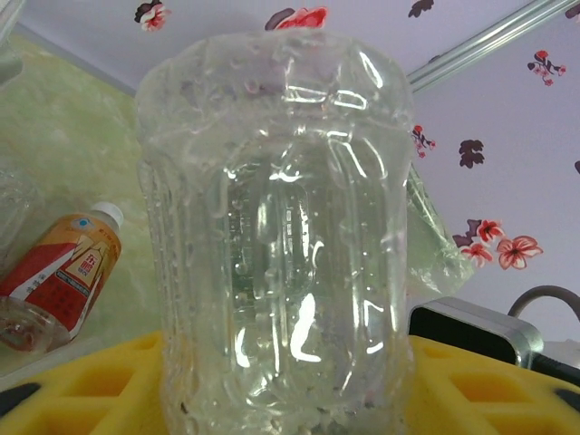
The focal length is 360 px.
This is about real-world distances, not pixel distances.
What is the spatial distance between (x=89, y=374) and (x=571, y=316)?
69.7cm

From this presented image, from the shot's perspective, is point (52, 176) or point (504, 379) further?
point (52, 176)

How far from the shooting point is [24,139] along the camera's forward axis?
32.6 centimetres

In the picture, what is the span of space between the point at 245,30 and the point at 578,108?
57.8 cm

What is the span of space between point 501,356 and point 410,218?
0.211 meters

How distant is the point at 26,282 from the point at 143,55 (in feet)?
1.230

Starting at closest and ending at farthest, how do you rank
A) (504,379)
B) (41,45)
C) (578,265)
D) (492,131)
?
(504,379) → (41,45) → (578,265) → (492,131)

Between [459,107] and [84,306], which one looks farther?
[459,107]

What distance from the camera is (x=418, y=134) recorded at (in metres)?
0.724

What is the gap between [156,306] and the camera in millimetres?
373

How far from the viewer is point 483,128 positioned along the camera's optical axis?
672mm

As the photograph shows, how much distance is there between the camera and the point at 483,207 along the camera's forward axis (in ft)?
2.129

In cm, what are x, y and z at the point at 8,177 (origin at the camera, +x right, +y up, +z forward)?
(-19.1, 2.7, 23.9)

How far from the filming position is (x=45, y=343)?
0.241 m

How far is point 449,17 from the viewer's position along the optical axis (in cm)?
61.5

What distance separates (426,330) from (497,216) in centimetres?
58.8

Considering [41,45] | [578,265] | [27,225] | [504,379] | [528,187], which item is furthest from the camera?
[528,187]

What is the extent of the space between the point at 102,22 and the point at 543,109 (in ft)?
2.341

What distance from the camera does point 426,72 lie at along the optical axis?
0.714 meters

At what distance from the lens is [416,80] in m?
0.721

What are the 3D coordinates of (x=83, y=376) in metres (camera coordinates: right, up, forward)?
(-0.043, -0.033, 0.073)

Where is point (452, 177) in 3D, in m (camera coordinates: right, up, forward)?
(0.313, 0.077, 0.682)

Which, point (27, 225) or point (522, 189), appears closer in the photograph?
point (27, 225)
